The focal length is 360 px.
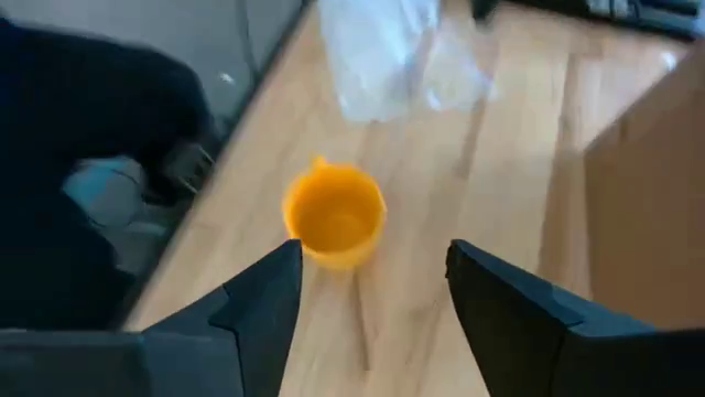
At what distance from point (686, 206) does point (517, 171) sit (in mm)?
165

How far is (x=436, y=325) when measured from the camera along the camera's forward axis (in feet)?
1.161

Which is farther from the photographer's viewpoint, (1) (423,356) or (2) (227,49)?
(2) (227,49)

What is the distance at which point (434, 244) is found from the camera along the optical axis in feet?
1.269

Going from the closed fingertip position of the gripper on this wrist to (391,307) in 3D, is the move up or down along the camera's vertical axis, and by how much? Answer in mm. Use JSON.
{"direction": "down", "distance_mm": 90}

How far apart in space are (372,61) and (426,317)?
33.3cm

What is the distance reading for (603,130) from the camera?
41.2 centimetres

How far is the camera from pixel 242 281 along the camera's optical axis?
7.5 centimetres

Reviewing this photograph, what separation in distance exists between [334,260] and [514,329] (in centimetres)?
24.5

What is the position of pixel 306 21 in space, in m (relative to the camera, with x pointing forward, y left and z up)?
(0.517, 0.065, 0.259)

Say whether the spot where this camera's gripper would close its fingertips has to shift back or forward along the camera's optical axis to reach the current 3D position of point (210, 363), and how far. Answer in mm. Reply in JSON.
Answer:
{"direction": "back", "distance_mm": 61}

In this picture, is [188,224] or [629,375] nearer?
[629,375]

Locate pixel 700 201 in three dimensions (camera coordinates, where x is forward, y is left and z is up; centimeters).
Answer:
(26.4, -26.0, -0.1)

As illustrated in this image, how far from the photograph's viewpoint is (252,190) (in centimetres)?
41.3

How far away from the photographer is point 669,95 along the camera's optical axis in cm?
31.1

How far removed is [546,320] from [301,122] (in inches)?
16.34

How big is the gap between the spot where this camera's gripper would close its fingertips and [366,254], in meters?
0.253

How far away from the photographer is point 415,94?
465 millimetres

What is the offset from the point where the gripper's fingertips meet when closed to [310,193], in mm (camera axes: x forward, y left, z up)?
(231, 50, 25)

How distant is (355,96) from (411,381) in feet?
1.096

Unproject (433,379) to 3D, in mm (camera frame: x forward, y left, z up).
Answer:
(335, -77, -169)

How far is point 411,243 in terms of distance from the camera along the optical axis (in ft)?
1.271

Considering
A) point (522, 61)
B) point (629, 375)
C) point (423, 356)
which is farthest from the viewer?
point (522, 61)

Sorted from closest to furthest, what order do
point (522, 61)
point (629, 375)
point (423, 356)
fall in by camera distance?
point (629, 375) < point (423, 356) < point (522, 61)

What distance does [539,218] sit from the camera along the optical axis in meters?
0.398
